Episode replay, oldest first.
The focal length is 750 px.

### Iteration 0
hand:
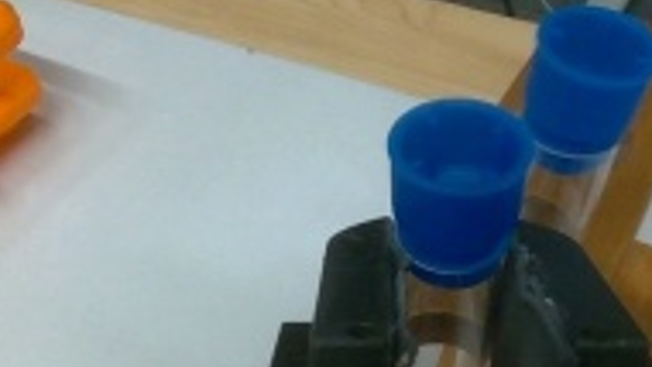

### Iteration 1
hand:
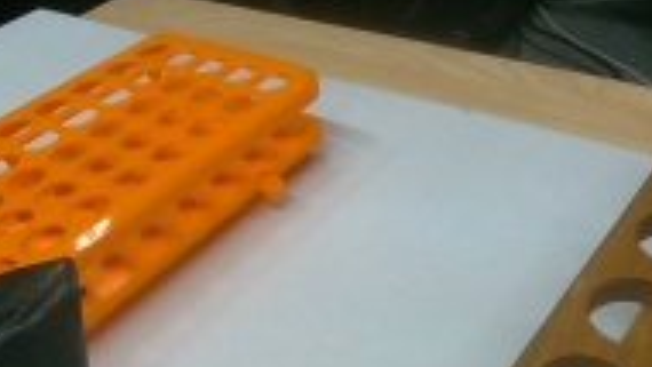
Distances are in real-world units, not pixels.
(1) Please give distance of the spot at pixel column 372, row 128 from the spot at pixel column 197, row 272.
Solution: Estimated: 13.3 centimeters.
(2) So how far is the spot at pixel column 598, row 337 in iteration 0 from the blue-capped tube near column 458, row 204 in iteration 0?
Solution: About 1.9 centimeters, straight-line.
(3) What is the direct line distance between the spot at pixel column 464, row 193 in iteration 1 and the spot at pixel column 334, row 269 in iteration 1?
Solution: Just about 7.7 centimeters.
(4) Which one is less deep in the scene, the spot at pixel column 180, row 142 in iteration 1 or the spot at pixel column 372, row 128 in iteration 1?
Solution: The spot at pixel column 180, row 142 in iteration 1 is closer to the camera.
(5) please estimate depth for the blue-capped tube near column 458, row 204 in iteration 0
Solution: Roughly 7.5 centimeters from the viewpoint.
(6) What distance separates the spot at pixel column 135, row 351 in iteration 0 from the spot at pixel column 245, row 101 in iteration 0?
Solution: Approximately 11.6 centimeters.
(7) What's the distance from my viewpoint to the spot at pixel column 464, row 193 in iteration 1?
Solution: About 35.7 centimeters.
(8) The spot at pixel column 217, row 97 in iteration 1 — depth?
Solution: Looks like 36.9 centimeters.
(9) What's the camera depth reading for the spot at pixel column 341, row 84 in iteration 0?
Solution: About 30.1 centimeters.
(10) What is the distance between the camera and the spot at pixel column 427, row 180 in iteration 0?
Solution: Close to 8.0 centimeters.
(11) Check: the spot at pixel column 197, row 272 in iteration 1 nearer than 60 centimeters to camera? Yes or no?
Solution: Yes
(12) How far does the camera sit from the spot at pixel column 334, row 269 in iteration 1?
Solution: About 32.8 centimeters from the camera.
